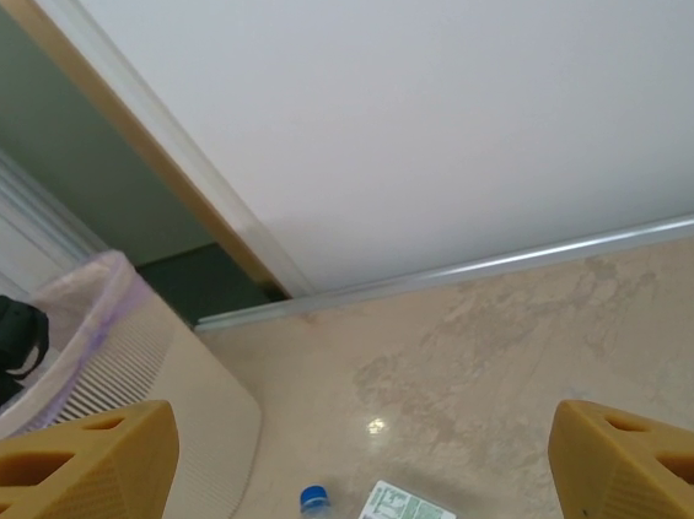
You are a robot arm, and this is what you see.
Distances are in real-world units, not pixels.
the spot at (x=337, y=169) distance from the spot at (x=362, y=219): 10.0 cm
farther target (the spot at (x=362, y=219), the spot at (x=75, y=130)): the spot at (x=75, y=130)
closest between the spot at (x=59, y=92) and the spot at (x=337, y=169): the spot at (x=337, y=169)
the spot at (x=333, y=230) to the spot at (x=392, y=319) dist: 20.6 cm
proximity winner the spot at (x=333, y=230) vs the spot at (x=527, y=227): the spot at (x=527, y=227)
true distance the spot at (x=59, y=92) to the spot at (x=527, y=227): 234.7 cm
